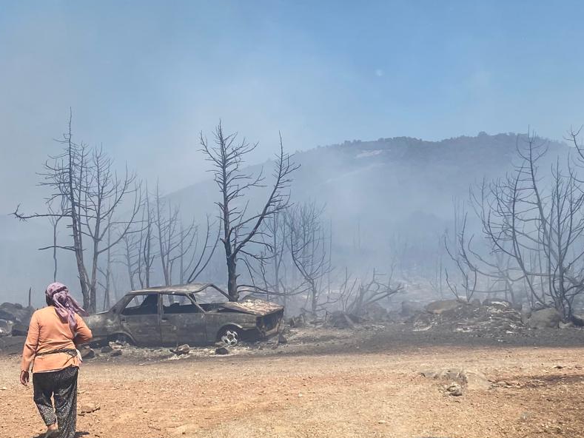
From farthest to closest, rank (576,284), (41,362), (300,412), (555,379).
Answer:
(576,284) → (555,379) → (300,412) → (41,362)

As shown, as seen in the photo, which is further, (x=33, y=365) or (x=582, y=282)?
(x=582, y=282)

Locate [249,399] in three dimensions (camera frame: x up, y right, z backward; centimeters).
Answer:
(-251, -59, -904)

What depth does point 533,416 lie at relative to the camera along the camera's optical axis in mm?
7128

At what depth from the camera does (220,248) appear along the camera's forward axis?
58.6 metres

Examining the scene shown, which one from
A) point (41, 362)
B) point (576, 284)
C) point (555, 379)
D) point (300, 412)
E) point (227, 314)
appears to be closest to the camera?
point (41, 362)

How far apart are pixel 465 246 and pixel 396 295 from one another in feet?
63.5

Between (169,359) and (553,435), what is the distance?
1029cm

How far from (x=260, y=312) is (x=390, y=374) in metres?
6.36

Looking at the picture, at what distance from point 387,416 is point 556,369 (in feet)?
13.9

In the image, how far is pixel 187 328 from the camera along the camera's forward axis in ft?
53.2

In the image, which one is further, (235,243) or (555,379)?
(235,243)

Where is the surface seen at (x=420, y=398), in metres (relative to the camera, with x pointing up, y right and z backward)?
(-2.38, 1.71, -8.46)

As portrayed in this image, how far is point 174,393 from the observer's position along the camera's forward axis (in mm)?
9965

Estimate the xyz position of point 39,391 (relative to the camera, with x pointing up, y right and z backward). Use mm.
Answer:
(-1770, -2584, -6782)

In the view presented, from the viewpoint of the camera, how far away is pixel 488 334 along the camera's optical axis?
17.4 meters

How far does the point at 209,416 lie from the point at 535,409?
12.9 ft

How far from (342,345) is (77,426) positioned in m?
9.88

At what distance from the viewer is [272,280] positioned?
50.3 metres

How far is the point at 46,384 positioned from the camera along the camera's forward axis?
676 cm

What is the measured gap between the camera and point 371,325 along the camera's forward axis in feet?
72.8

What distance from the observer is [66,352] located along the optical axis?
6.85 m

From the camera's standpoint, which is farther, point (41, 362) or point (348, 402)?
point (348, 402)
